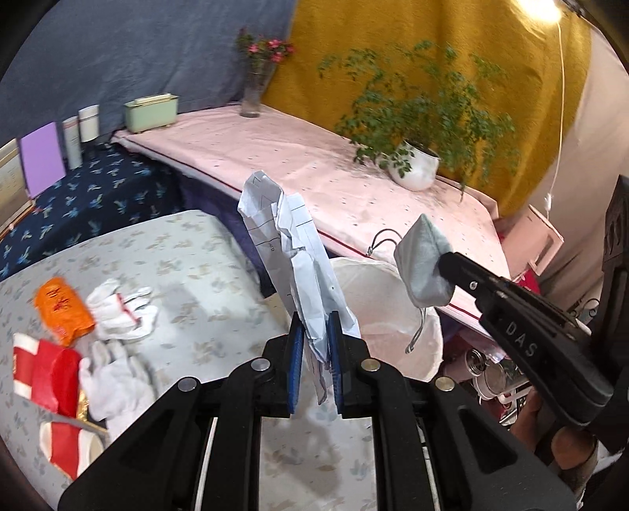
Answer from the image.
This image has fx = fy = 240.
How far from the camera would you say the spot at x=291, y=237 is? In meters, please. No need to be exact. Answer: 0.12
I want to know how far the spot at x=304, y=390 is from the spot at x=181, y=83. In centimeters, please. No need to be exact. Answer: 114
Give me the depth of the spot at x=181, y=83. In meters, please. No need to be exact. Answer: 0.71
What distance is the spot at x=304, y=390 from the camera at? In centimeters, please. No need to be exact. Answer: 25
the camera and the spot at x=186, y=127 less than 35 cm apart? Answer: no
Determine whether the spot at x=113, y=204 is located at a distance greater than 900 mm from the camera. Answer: no
